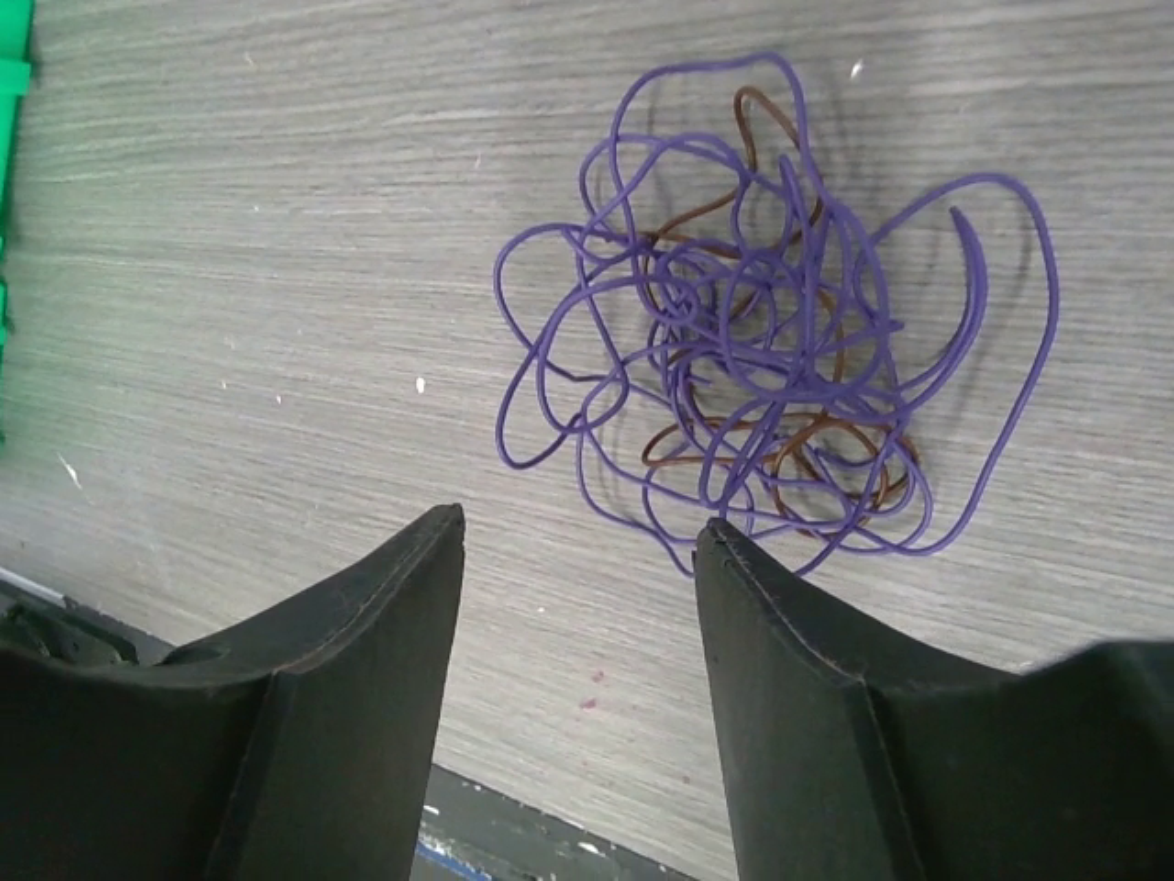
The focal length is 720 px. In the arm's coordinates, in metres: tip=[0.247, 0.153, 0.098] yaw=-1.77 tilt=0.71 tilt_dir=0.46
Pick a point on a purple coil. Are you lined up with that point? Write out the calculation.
Purple coil: pixel (760, 320)
Going straight down, the gripper lands at: (707, 423)
Error right in the picture ≈ 0.014 m
Error up in the picture ≈ 0.032 m
Picture right, in the arm's axes = (cos(yaw), sin(yaw)) = (cos(-1.77), sin(-1.77)) = (-0.198, -0.980)
Picture up, in the arm's axes = (-sin(yaw), cos(yaw)) = (0.980, -0.198)
Move = error right × picture right + error up × picture up = 0.014 × (-0.198, -0.980) + 0.032 × (0.980, -0.198) = (0.029, -0.020) m
Target = tip + move = (0.247, 0.153) + (0.029, -0.020) = (0.276, 0.133) m
Distance to move = √(0.029² + (-0.020)²) = 0.035 m
Lined up (within 0.02 m)? 0.035 ≥ 0.02, so no
